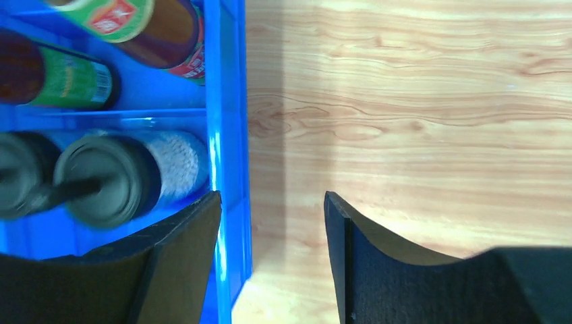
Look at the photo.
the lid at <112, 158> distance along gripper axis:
3.3 cm
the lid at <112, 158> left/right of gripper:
left
